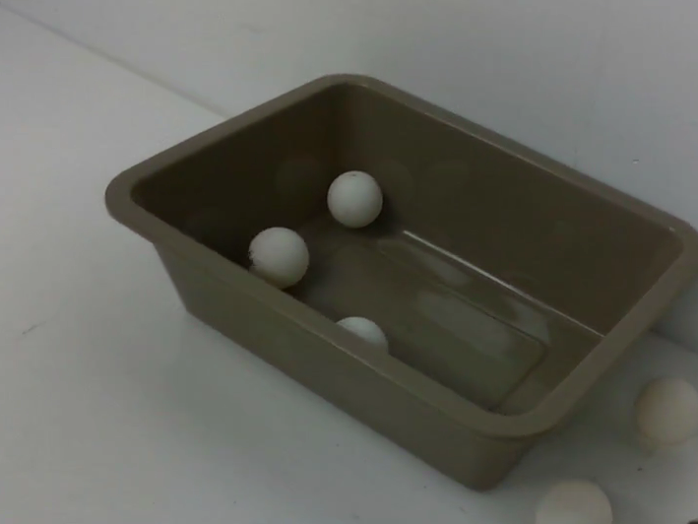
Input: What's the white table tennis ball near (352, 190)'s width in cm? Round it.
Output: Around 4 centimetres across.
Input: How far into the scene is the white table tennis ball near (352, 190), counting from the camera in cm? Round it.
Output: Around 64 centimetres.
